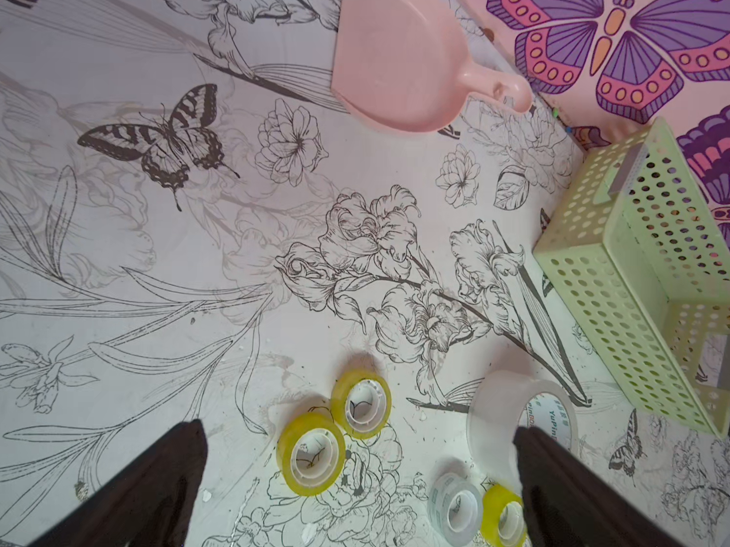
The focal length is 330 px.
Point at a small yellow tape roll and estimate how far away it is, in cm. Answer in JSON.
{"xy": [311, 446], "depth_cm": 23.9}
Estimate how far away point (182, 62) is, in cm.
22.8
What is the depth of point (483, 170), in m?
0.353
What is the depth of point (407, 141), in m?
0.310
